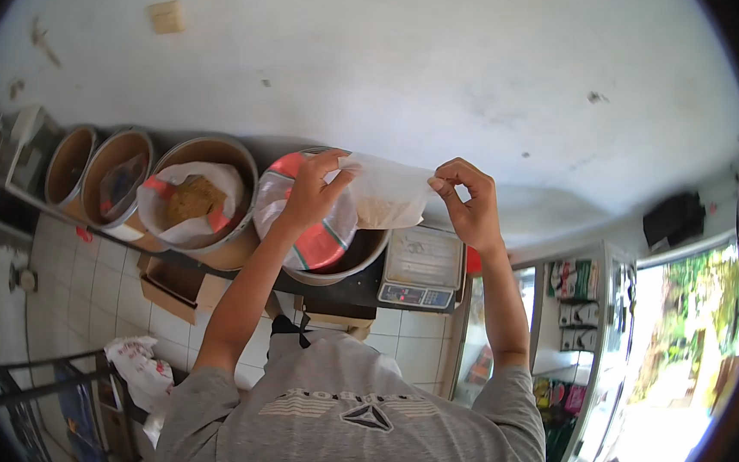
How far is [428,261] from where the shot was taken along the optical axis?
1057 millimetres

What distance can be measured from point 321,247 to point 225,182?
311 millimetres

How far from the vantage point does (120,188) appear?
75.2 centimetres

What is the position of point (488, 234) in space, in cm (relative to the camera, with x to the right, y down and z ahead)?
(14.7, 0.5, 30.3)

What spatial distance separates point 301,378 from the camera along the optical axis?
0.30 m

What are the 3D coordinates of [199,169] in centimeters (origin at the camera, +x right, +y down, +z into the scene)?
(-46.2, -16.7, 60.1)

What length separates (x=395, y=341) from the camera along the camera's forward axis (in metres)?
1.45

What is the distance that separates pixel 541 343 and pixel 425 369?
0.84 meters

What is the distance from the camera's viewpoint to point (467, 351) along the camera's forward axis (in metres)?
1.36

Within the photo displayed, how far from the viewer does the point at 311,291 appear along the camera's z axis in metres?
1.07

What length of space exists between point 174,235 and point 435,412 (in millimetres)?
698

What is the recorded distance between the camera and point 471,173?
289 mm

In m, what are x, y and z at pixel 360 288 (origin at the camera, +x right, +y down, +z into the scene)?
(-0.036, 0.241, 1.106)

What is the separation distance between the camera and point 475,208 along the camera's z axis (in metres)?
0.30

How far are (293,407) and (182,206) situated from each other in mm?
786

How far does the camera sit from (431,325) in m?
1.55
